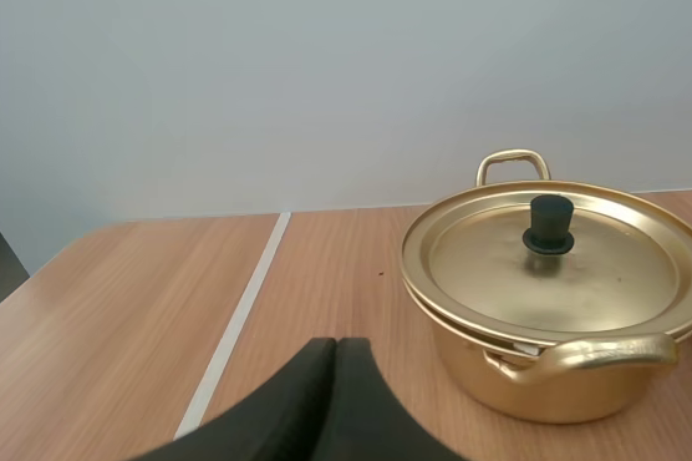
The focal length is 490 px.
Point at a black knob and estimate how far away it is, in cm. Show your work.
Pixel: (549, 237)
Edges: (548, 194), (548, 254)
Size in pixels = 254 - 194 = 60 px
Physical size ≈ 3.3 cm
Distance = focal length · physical size / size in pixels = 490 · 3.3 / 60 = 26.9 cm
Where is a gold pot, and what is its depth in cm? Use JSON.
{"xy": [560, 297], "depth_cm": 23.9}
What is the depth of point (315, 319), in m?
0.35
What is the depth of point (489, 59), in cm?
41.3
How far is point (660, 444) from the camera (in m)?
0.24
